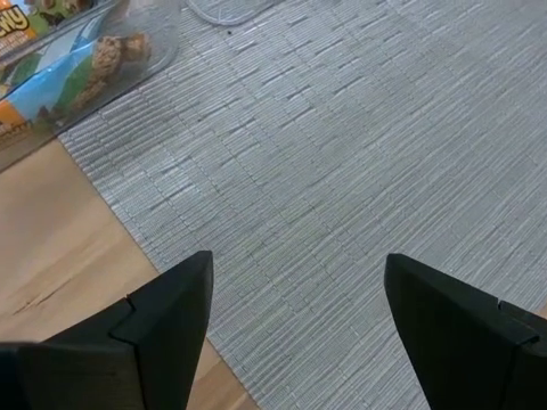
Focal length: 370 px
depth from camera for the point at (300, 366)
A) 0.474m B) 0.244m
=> B
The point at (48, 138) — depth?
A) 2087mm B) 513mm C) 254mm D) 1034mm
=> C
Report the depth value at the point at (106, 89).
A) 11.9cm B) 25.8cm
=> B
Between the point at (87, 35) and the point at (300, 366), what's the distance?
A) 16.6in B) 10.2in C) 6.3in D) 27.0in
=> B
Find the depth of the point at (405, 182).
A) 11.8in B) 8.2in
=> A
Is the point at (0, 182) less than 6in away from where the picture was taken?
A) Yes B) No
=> B
